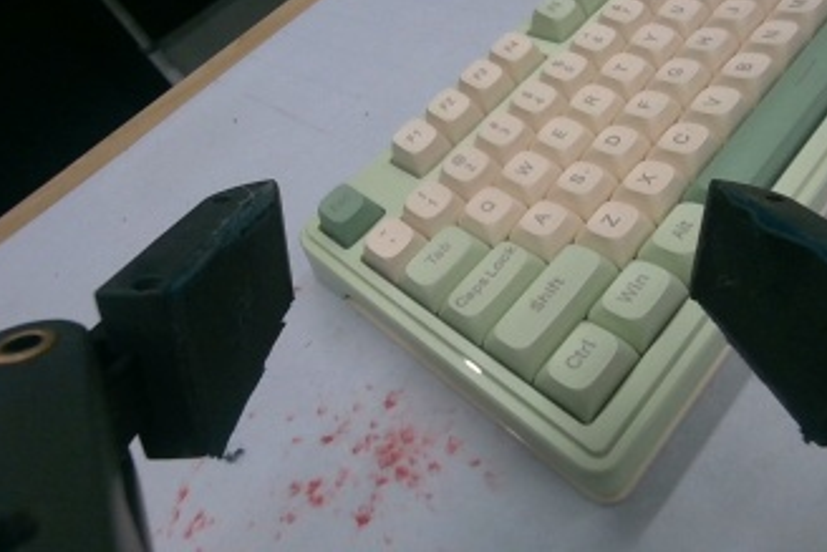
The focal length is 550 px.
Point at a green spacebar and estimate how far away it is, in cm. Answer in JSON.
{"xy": [765, 142], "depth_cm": 16.2}
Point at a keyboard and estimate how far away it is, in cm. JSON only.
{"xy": [702, 66], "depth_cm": 18.8}
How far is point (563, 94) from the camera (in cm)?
20.3
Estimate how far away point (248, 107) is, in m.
0.354
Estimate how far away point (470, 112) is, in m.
0.208
